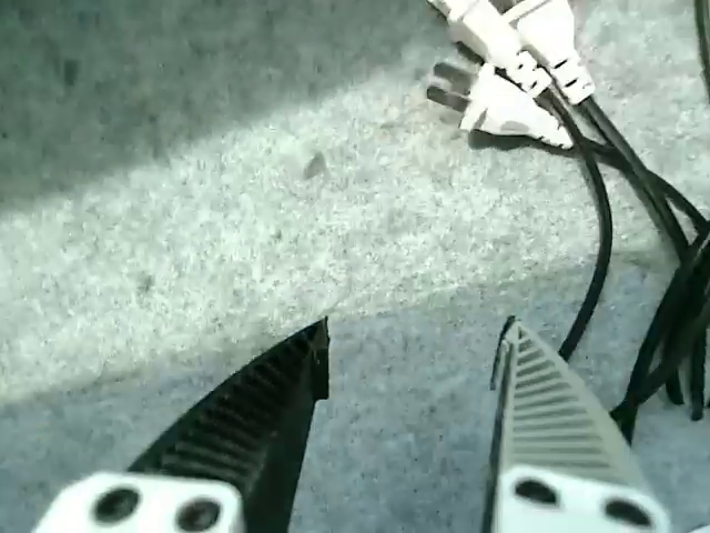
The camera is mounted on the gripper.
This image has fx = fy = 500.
1. The spot at (455, 26) — depth?
A. 2 in B. 7 in C. 1 in D. 4 in
B. 7 in
2. Compute the depth of the spot at (668, 410) in camera coordinates.
A. 7 in B. 5 in
A. 7 in
3. camera to the spot at (262, 304) distance pls
A. 4 in B. 8 in C. 2 in
B. 8 in
4. Can you tell if the spot at (198, 89) is more than 5 in away from the camera?
A. Yes B. No
A. Yes
5. How far into the scene is the spot at (315, 264), counting from the camera?
A. 2 in B. 4 in C. 8 in D. 16 in
C. 8 in
